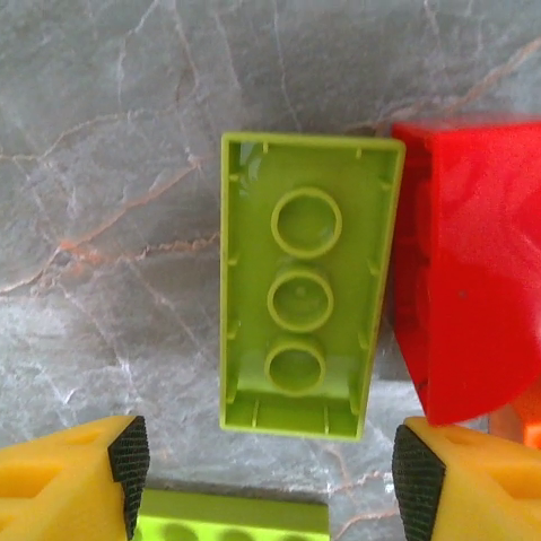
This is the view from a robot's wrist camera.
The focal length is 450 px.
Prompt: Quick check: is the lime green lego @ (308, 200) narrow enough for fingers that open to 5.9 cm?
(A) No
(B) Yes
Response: (B)

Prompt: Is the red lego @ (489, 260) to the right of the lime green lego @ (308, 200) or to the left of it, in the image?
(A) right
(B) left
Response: (A)

